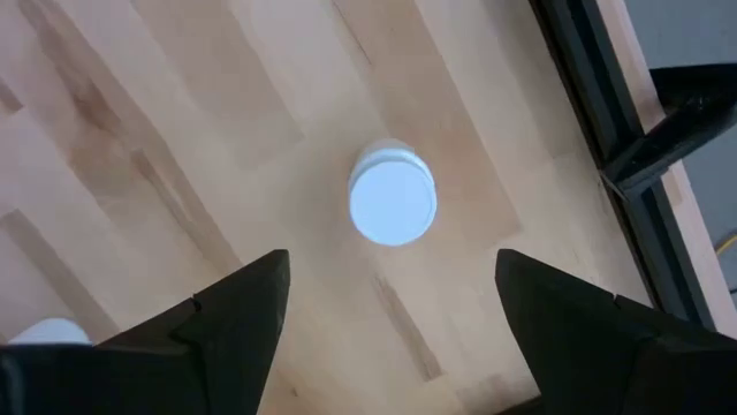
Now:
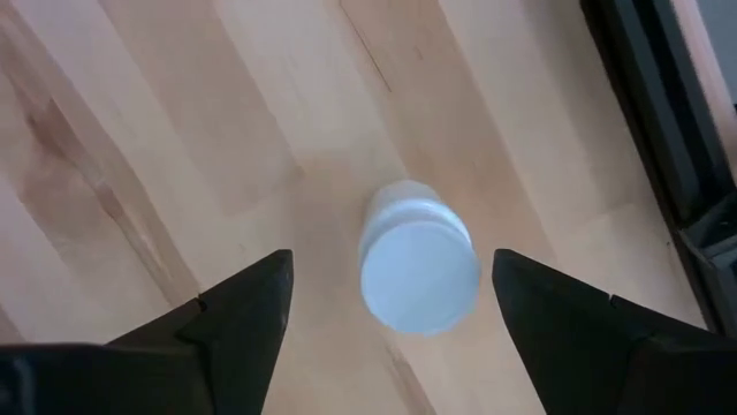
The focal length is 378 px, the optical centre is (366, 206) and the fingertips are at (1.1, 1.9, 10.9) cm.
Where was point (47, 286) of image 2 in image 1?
[94, 237]
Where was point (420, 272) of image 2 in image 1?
[395, 198]
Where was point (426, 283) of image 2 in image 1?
[400, 206]
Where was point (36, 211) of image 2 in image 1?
[82, 175]
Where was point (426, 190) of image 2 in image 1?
[403, 145]
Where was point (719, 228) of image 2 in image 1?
[630, 166]
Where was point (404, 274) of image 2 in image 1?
[383, 200]
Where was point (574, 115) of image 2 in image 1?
[522, 83]
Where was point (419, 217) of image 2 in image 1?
[394, 159]
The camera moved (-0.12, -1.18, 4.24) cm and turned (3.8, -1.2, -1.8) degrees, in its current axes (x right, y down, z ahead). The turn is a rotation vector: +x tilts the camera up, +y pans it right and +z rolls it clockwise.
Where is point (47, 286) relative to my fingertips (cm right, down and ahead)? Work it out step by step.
In image 1: (94, 237)
Lens distortion: small
Without the rotation = (94, 237) rotated by (-3.8, 1.2, 1.8) degrees = (103, 253)
Disparity in x = 103 - 47 = 56 px
Pixels from centre = 103 - 366 = -263 px
Depth = (focal length * move right - pixels from centre * move ahead) / disparity = (378 * (-0.12) - (-263) * 4.24) / 56 = (-45.36 - (-1115.12)) / 56 = 1069.76 / 56 = 19.1 cm
Right of the camera ≈ -16.4 cm
Down from the camera ≈ 4.1 cm
From the fingertips = (right, down, depth) - fingertips = (-16.4, 4.1, 19.1) - (1.1, 1.9, 10.9) = (-17.5, 2.2, 8.2) cm
Would the fingertips close on that exact spot? no
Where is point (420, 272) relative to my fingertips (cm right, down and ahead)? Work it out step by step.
In image 1: (395, 198)
Lens distortion: small
Without the rotation = (395, 198) rotated by (-3.8, 1.2, 1.8) degrees = (403, 224)
Disparity in y = 224 - 272 = -48 px
Pixels from centre = 224 - 206 = 18 px
Depth = (focal length * move down - pixels from centre * move ahead) / disparity = (378 * (-1.18) - 18 * 4.24) / (-48) = (-446.04 - 76.32) / (-48) = -522.36 / (-48) = 10.9 cm
Right of the camera = (x - centre x) * depth / focal length = (420 - 366) * 10.9 / 378 = 1.6 cm
Down from the camera = (y - centre y) * depth / focal length = (272 - 206) * 10.9 / 378 = 1.9 cm
From the fingertips = (right, down, depth) - fingertips = (1.6, 1.9, 10.9) - (1.1, 1.9, 10.9) = (0.5, 0.0, 0.0) cm
Would the fingertips close on that exact spot? yes
